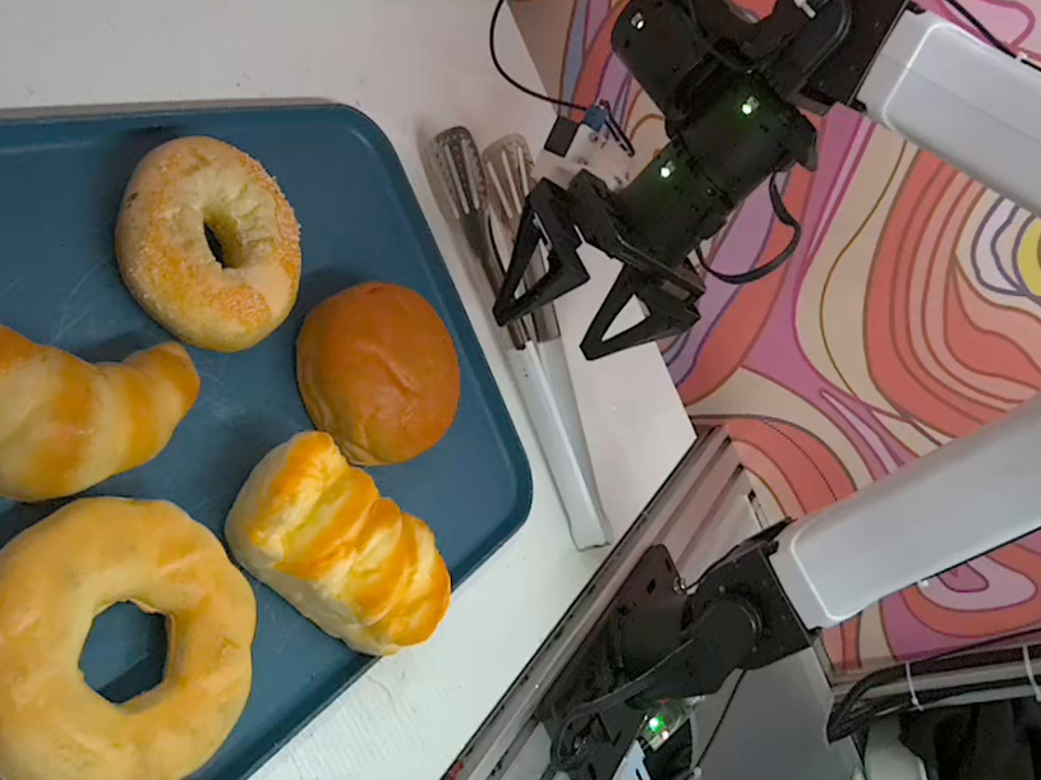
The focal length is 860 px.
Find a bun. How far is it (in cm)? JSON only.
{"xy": [376, 358], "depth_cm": 43.7}
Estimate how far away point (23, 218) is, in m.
0.351
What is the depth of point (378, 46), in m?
0.580
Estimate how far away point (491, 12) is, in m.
0.712
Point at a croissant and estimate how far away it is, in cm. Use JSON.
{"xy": [35, 421], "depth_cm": 29.7}
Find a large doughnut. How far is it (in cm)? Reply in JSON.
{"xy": [78, 751], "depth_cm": 28.7}
